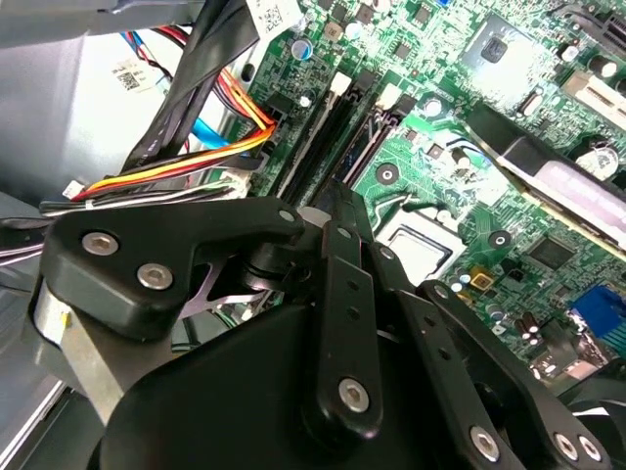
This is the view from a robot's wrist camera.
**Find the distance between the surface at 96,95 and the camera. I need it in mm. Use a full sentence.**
In camera coordinates, the surface at 96,95 has a depth of 209 mm.

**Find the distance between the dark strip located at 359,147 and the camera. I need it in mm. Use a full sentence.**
In camera coordinates, the dark strip located at 359,147 has a depth of 180 mm.

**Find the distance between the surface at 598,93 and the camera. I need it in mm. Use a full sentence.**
In camera coordinates, the surface at 598,93 has a depth of 163 mm.

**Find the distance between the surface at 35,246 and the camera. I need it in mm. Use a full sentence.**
In camera coordinates, the surface at 35,246 has a depth of 159 mm.

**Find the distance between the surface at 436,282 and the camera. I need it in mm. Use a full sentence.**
In camera coordinates, the surface at 436,282 has a depth of 128 mm.

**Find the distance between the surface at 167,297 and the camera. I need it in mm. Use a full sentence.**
In camera coordinates, the surface at 167,297 has a depth of 69 mm.

